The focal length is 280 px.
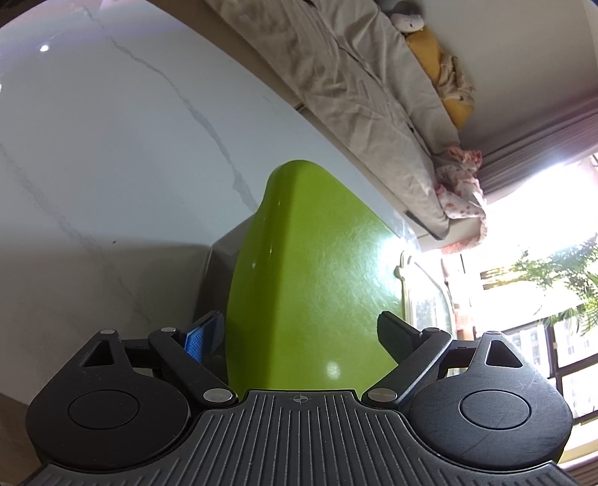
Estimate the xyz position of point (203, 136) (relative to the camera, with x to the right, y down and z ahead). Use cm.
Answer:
(-12.2, -14.2, 33.1)

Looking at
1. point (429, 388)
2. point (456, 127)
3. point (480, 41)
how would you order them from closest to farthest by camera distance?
point (429, 388), point (480, 41), point (456, 127)

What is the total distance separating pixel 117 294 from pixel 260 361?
0.162 metres

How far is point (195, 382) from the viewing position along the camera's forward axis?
0.066 m

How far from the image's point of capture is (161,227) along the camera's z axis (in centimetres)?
25.5

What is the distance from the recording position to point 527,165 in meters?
1.347

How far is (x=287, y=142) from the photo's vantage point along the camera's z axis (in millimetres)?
475

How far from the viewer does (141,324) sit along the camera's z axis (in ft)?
0.687

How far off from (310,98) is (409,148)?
54.0 cm

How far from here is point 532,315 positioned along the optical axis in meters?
2.072

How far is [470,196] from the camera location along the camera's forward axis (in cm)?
131.5

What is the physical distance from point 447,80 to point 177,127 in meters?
1.655

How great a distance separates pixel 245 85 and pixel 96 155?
318mm

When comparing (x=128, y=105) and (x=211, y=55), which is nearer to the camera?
(x=128, y=105)

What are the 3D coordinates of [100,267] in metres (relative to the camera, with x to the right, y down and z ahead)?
(-0.168, 0.019, 0.196)

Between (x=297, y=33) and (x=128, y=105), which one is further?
(x=297, y=33)

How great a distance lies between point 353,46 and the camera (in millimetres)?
1130

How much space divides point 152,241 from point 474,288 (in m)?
3.142

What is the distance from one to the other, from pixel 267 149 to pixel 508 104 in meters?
2.040

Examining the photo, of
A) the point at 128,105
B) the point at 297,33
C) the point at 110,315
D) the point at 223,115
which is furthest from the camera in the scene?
the point at 297,33

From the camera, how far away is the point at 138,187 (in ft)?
0.803

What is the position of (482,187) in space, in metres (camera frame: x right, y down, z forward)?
(1.271, -0.396, 1.584)

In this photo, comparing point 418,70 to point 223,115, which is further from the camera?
point 418,70
